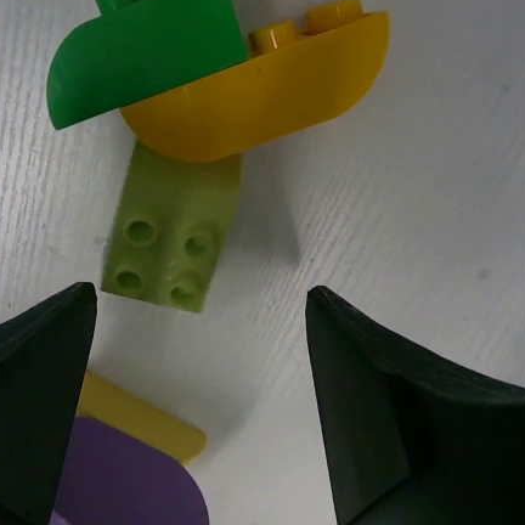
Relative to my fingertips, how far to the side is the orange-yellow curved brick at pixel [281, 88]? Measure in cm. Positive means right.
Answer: 2.0
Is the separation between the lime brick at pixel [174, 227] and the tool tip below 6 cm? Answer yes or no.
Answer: Yes
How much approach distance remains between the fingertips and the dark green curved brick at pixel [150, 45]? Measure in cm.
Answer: 1.3
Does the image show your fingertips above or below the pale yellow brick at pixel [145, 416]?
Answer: Above
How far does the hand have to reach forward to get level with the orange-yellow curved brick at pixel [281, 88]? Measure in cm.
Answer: 1.1
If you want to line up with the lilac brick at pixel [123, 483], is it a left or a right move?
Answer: left
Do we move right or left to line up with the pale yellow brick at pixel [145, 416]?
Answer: left
